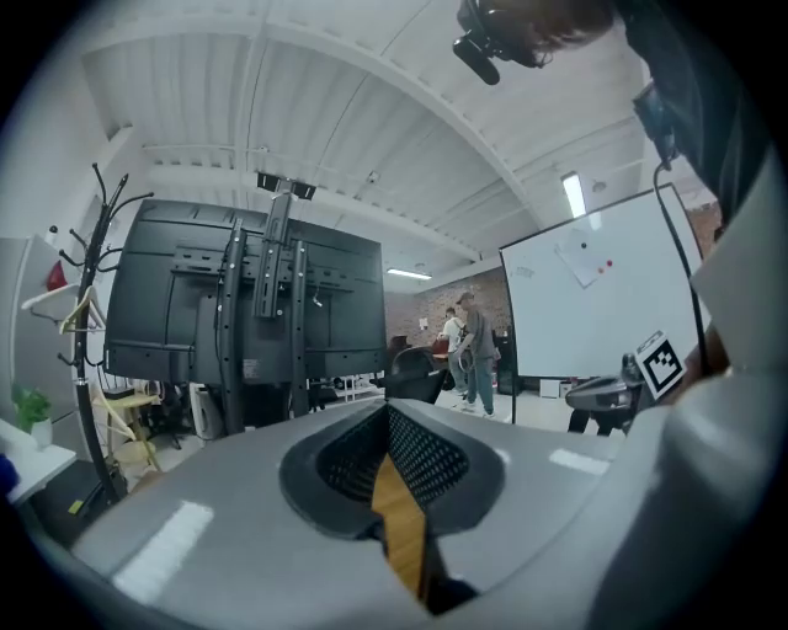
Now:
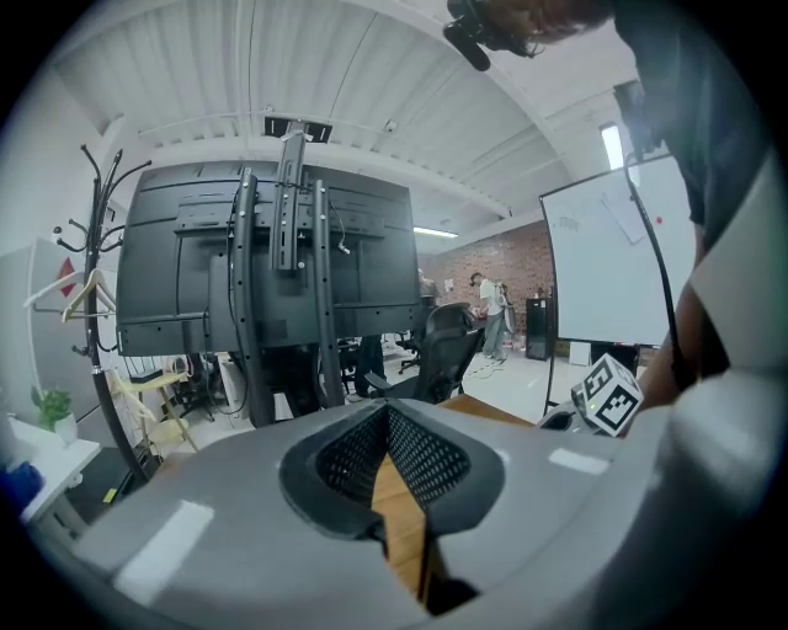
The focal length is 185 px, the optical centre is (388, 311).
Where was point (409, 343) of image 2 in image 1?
[382, 381]
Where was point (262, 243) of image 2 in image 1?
[248, 290]
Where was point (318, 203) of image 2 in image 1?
[297, 262]
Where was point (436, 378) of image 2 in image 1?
hidden
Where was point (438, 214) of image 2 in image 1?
[414, 258]
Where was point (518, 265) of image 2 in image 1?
[488, 305]
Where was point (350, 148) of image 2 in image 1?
[335, 194]
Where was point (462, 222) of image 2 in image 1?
[435, 265]
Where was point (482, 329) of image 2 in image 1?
[444, 369]
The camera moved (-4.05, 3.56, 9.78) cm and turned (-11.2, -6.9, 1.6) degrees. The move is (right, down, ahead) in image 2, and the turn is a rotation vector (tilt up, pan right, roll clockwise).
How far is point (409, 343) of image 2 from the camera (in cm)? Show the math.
Same point in image 1: (382, 381)
Lens distortion: small
Without the rotation = (382, 381) rotated by (11.2, 6.9, -1.6) degrees = (405, 342)
Shift in x = 405 - 409 = -4 px, too small to triangulate
Estimated depth: about 282.0 cm
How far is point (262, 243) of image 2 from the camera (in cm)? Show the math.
Same point in image 1: (248, 290)
Lens distortion: too large to triangulate
Estimated depth: about 46.8 cm
